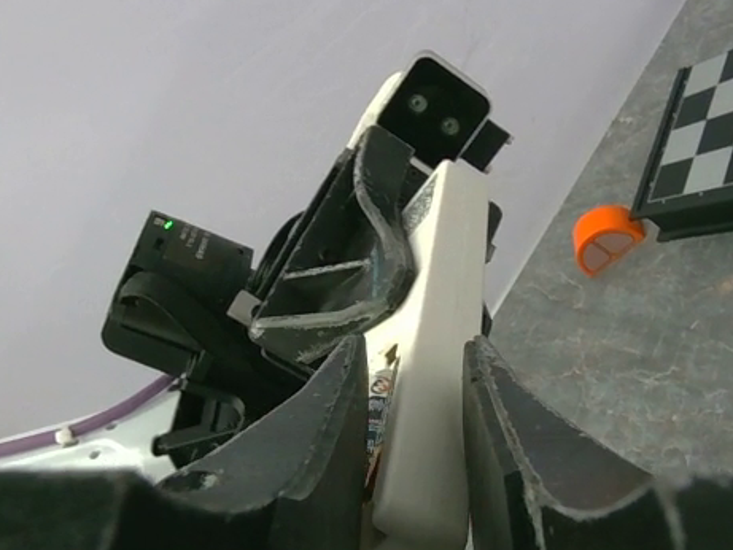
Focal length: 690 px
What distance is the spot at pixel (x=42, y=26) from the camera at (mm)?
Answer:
646 millimetres, roughly.
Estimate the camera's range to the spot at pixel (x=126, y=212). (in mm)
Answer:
698 millimetres, roughly.
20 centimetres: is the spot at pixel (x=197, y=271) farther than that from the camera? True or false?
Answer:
True
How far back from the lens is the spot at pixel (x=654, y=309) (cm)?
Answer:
Estimated at 52.9 centimetres.
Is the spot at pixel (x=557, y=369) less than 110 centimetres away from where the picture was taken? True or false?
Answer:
True
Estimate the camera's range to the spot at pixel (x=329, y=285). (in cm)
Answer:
23.6 centimetres from the camera.
